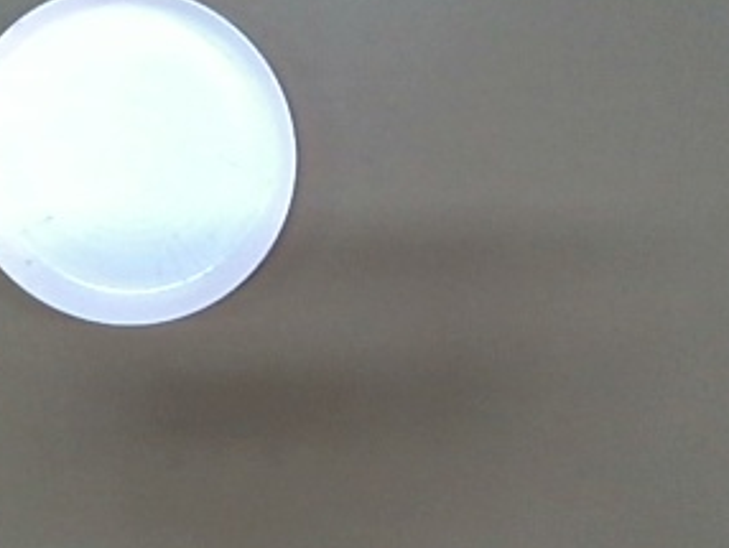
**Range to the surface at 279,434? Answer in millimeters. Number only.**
585

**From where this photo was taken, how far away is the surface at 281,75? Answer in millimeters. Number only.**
540

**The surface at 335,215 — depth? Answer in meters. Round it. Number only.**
0.56

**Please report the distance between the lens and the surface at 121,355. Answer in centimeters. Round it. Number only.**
56

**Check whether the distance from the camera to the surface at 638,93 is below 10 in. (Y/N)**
N

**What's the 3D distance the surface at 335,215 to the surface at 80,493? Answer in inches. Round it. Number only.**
9

